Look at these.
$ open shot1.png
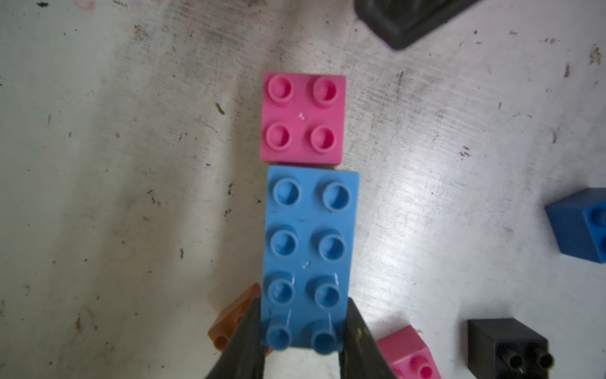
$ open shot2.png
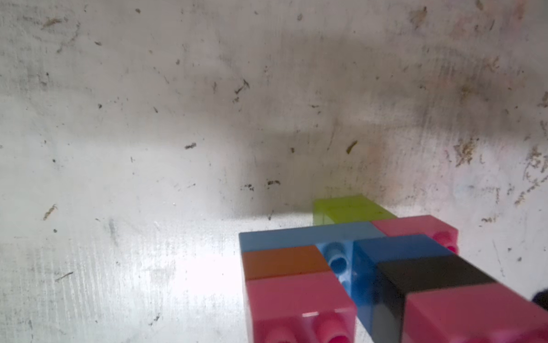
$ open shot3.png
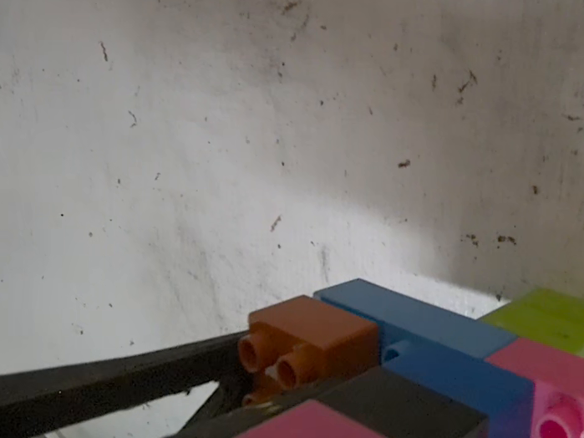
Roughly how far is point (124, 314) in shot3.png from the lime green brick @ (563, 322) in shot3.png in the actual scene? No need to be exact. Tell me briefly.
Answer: About 30 cm, straight-line.
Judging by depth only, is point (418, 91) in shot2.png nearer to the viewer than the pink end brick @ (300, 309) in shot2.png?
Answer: No
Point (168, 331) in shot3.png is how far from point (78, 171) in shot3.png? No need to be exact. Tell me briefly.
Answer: It comes to 11 cm.
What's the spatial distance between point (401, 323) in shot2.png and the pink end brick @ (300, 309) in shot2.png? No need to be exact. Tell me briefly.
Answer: Estimated: 3 cm.
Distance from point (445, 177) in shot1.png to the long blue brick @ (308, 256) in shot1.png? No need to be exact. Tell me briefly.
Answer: Estimated: 11 cm.
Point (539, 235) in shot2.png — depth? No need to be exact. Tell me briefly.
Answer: Its depth is about 22 cm.
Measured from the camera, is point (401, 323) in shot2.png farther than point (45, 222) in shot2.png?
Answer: No
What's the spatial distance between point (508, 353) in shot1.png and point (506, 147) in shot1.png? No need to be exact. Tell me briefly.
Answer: My estimate is 11 cm.
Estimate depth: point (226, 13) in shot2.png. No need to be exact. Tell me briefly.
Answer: Roughly 16 cm.
